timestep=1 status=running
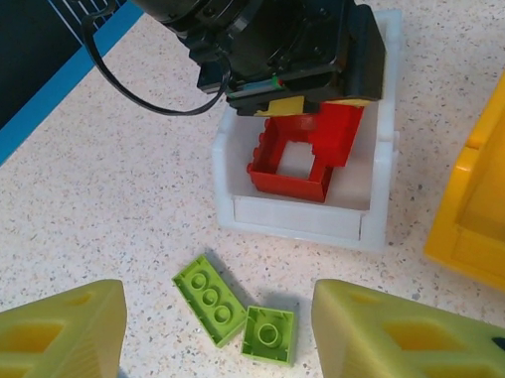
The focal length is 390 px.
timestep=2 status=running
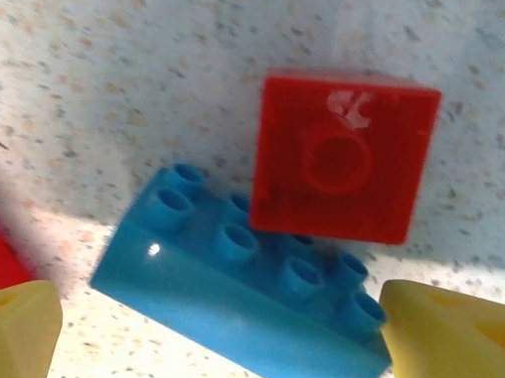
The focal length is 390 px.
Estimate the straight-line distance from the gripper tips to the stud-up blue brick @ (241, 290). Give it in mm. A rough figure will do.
18

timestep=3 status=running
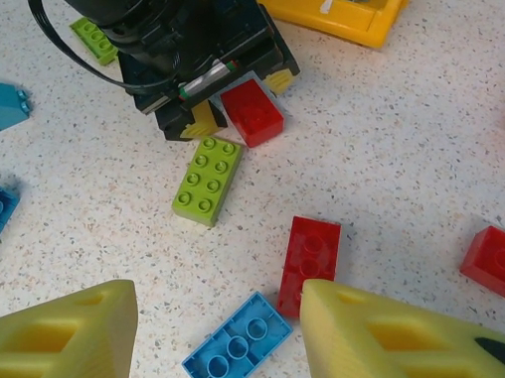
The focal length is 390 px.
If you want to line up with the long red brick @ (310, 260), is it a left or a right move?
right

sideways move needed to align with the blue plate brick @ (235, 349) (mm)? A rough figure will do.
right by 13

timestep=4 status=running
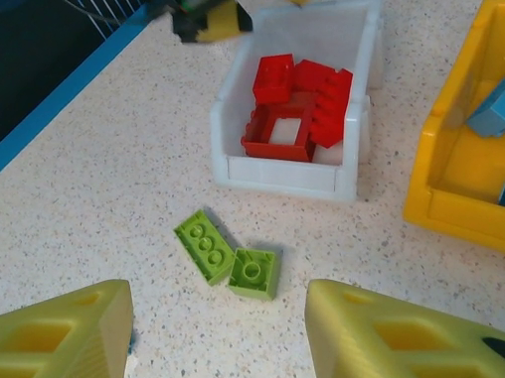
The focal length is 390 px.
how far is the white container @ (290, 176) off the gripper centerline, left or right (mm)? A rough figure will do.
right by 60

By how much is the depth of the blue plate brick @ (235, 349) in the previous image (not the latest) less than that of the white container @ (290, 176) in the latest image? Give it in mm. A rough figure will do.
73

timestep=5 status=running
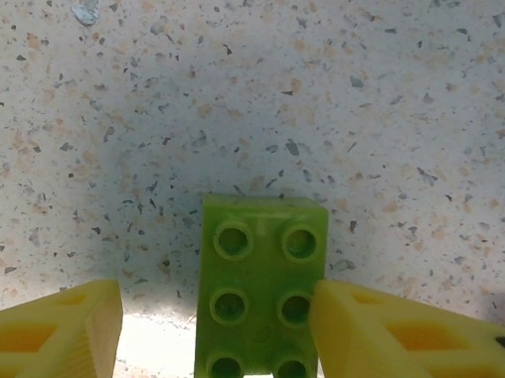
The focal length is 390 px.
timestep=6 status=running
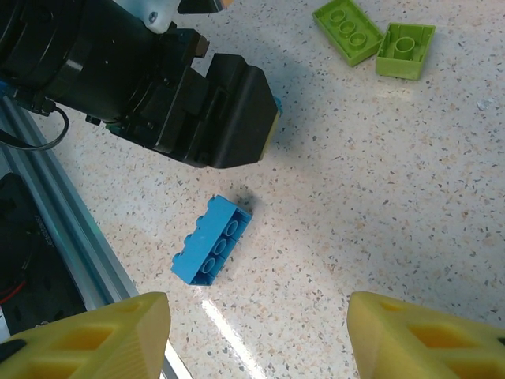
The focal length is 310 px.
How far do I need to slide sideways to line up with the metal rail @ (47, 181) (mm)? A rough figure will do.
left by 229

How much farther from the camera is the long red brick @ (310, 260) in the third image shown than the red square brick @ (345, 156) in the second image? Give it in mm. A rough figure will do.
178

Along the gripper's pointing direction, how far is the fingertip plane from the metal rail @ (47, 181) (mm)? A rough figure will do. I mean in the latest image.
238

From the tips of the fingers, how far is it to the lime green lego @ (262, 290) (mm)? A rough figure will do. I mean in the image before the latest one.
13

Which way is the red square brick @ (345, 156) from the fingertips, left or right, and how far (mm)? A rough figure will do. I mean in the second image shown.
right by 24

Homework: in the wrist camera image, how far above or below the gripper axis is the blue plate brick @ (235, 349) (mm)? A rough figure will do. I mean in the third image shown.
down by 138

